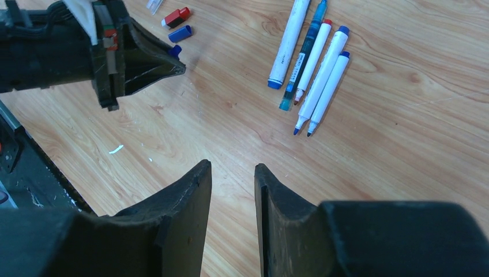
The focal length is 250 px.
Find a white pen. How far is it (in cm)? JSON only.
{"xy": [342, 63], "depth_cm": 23.1}
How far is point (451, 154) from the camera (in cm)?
20.1
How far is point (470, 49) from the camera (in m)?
0.20
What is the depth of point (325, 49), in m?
0.24
